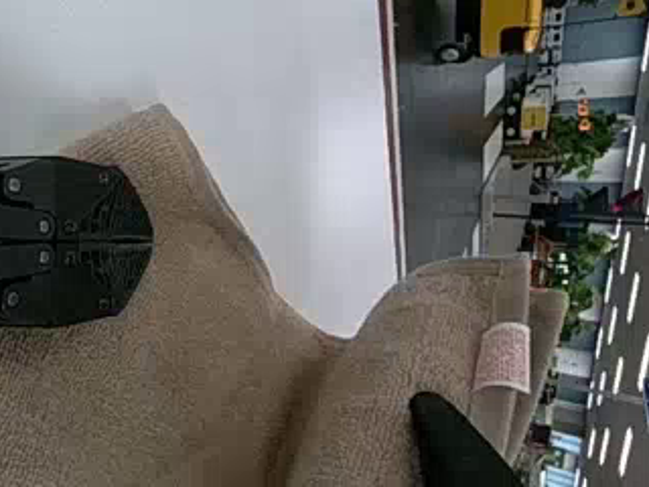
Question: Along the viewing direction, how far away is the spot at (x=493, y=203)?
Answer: Around 671.8 cm.

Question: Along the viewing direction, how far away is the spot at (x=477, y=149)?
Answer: Around 547.6 cm.

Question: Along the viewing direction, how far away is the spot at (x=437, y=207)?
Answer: Around 405.1 cm.

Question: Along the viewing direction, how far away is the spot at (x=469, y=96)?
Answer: Around 481.6 cm.

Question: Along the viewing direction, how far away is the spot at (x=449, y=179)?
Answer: Around 436.9 cm.

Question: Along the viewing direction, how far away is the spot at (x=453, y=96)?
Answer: Around 421.9 cm.

